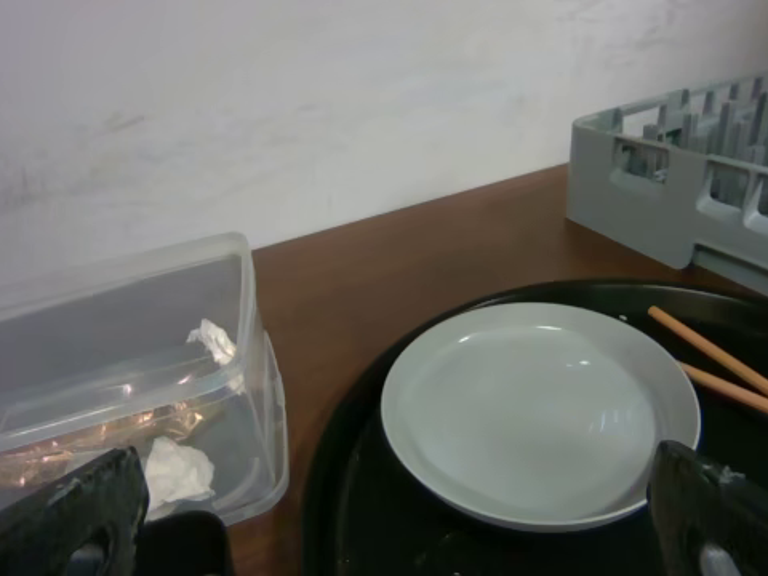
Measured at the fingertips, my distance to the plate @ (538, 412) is 258 mm.
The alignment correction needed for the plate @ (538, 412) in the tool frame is 88 mm right and 145 mm down.
